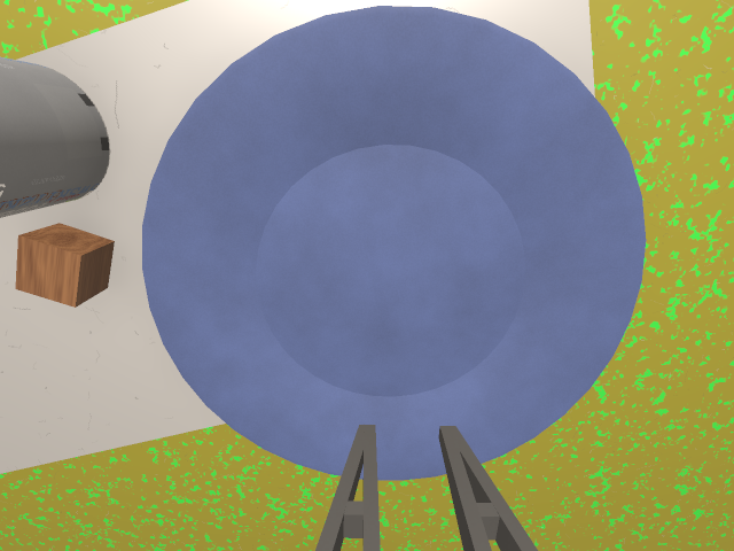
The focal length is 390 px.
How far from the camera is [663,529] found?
0.299 meters

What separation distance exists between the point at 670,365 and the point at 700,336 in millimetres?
24

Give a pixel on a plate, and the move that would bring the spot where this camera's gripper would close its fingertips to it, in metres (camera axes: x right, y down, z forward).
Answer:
(393, 240), offset (0.003, -0.066, 0.098)

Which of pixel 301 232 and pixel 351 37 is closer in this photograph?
pixel 351 37

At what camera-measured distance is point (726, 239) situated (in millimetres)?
220

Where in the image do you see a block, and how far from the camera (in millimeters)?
(63, 264), 198 millimeters

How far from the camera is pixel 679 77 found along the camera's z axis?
0.628ft

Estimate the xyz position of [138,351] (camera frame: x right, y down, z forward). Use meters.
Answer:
(-0.144, 0.048, 0.247)

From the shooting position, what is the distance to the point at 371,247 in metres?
0.217

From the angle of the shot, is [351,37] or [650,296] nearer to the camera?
[351,37]

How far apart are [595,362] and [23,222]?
33.4cm

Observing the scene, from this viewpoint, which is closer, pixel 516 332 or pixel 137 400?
pixel 516 332

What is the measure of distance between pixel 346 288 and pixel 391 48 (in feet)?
0.402

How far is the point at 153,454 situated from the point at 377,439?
0.530ft

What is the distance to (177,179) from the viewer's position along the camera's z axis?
0.193m

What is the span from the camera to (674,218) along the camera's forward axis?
8.49 inches

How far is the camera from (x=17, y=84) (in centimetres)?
15.4

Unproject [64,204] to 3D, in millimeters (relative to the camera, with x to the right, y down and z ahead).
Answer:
(-166, -39, 214)

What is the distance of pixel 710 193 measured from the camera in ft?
0.691
